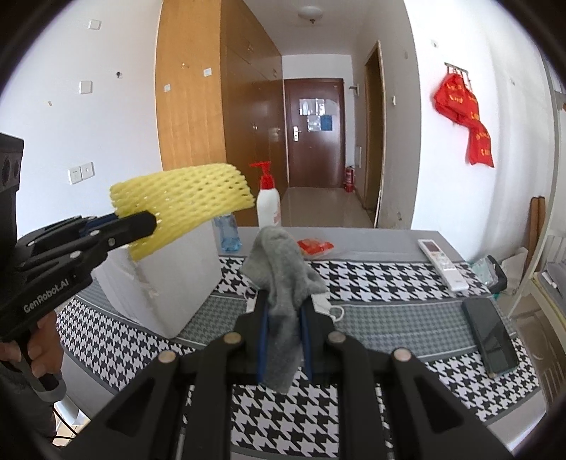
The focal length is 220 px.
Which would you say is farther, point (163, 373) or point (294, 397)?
point (294, 397)

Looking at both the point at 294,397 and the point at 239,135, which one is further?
the point at 239,135

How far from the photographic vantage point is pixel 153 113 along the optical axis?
4.043ft

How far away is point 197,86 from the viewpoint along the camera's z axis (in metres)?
1.147

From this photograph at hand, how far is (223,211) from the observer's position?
0.559ft

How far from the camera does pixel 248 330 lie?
85 millimetres

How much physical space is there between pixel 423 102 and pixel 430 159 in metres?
0.365

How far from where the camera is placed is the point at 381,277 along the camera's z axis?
380mm

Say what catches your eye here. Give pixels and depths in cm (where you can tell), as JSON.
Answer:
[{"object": "net", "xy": [184, 197]}, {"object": "grey cloth", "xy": [281, 279], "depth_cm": 10.4}, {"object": "red packet", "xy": [315, 246], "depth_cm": 44.9}, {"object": "dark phone", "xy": [490, 335]}, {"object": "face mask", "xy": [319, 303]}, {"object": "white foam box", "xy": [173, 276], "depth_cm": 26.8}]

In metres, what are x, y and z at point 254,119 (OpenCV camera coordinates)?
(-0.286, -1.183, 1.859)

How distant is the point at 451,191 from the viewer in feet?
3.583

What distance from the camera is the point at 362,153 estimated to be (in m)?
2.755

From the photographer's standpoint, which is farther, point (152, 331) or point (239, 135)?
point (239, 135)

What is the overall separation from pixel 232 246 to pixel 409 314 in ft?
1.286

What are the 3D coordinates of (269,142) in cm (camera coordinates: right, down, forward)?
(-17.2, -122.3, 250.1)

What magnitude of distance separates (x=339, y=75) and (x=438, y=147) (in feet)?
9.566

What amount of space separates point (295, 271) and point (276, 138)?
3.129 meters

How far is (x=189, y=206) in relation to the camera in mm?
153
